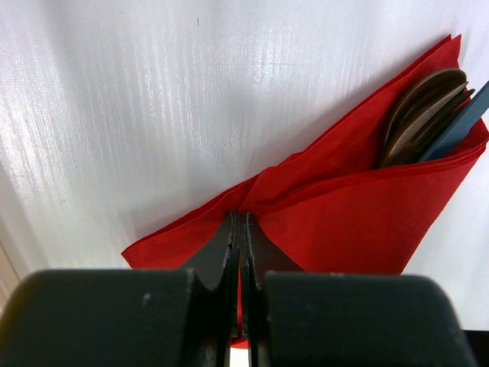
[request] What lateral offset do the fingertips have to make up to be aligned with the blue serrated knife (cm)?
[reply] It comes to 10.4 cm right.
